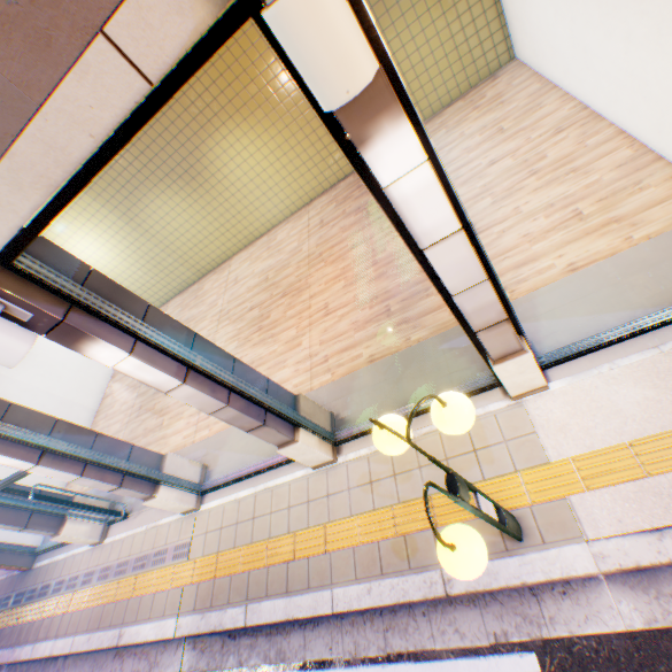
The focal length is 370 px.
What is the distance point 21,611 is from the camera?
314 inches

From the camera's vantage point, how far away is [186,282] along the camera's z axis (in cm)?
1211

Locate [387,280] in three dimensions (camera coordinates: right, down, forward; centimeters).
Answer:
(94, -100, 663)

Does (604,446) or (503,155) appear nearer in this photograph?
(604,446)

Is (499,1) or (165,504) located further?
(499,1)

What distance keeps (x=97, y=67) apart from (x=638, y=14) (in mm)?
5333

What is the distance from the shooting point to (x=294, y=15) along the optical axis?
1.29 metres

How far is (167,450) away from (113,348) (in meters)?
5.57

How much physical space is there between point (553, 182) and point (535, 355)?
9.92 feet

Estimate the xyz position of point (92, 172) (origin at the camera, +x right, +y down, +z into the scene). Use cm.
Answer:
(-149, -100, 226)

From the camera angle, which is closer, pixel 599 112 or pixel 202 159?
pixel 599 112

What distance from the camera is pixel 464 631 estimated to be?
141 inches

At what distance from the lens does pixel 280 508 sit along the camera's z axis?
212 inches

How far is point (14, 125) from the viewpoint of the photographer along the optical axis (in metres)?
1.86

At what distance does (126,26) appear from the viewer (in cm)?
159

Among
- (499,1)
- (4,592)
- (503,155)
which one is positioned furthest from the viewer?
(4,592)

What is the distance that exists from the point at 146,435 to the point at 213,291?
442 cm

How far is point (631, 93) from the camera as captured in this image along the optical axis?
15.2 ft

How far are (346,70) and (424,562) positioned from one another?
4.33 metres

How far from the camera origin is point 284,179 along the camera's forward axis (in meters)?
9.71

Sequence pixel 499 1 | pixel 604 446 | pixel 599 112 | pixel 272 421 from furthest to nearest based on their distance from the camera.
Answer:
pixel 499 1 → pixel 599 112 → pixel 272 421 → pixel 604 446

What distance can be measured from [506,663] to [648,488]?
2.00 metres

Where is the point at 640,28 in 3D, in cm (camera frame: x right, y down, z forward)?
(332, -336, 392)
